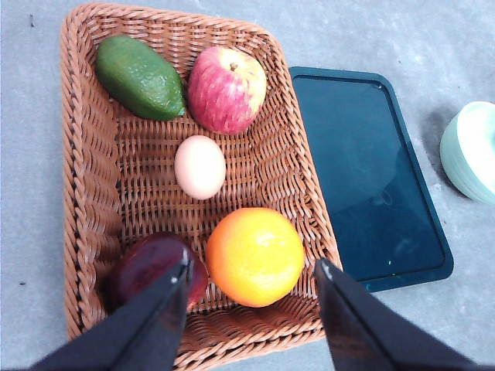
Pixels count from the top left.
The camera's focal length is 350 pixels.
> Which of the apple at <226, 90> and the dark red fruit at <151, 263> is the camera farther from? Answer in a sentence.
Given the apple at <226, 90> and the dark red fruit at <151, 263>, the farther one from the lens is the apple.
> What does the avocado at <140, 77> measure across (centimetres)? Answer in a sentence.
The avocado at <140, 77> measures 5.4cm across.
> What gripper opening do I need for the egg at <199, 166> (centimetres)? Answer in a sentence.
The breadth of the egg at <199, 166> is about 4.3cm.
